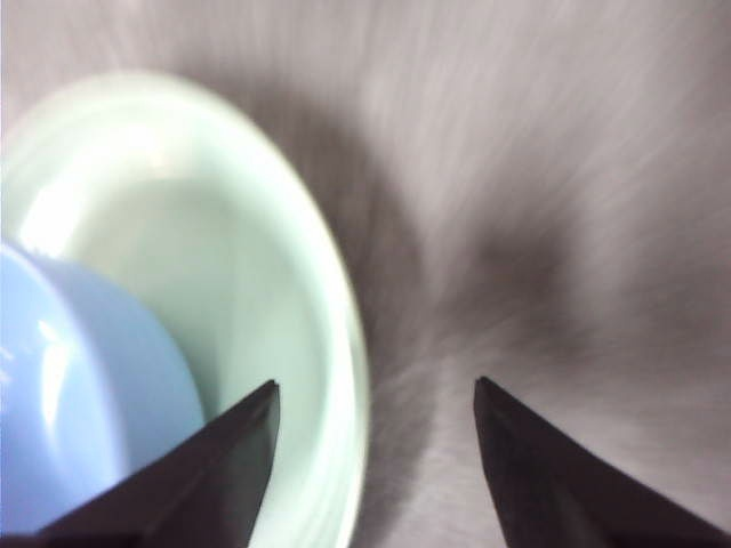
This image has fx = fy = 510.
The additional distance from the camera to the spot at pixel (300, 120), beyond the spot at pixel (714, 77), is 2.0 in.
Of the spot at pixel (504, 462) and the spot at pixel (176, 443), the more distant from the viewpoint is the spot at pixel (176, 443).
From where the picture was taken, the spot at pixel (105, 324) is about 5.5 in away.
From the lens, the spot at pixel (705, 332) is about 4.7 in away.
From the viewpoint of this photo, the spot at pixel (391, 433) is 6.0 in away.
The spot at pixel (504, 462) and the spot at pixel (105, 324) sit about 4.2 in from each other.
